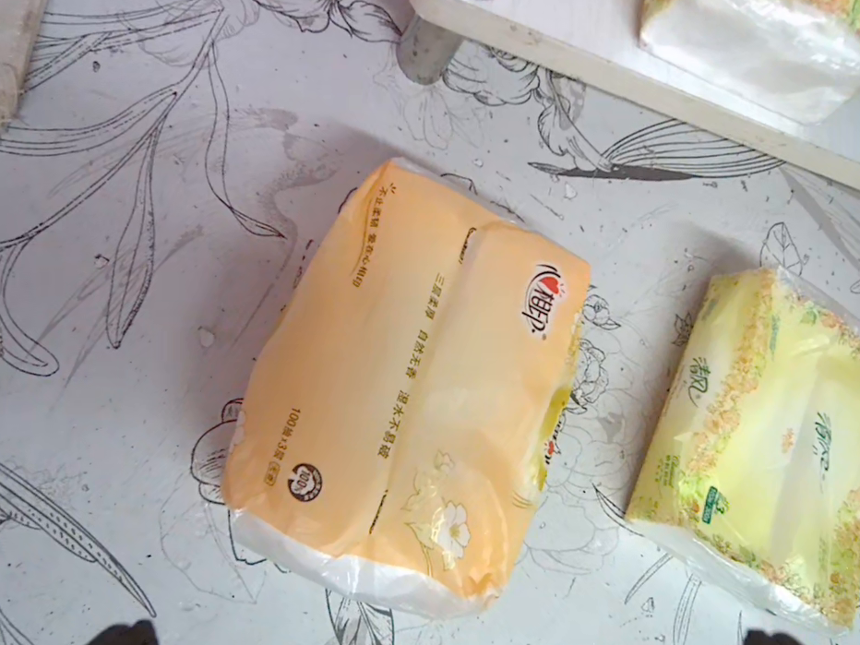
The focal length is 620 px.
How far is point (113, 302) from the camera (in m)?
0.22
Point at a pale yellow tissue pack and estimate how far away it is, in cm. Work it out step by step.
Pixel: (410, 387)
Edge pixels: (332, 588), (493, 212)
Size in the image = sqrt((493 - 332)^2 + (588 - 212)^2) = 409 px
Physical size: about 13.3 cm
Depth = focal length * physical size / size in the image = 620 * 13.3 / 409 = 20.2 cm
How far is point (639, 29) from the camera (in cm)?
24.2
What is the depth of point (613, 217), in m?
0.30
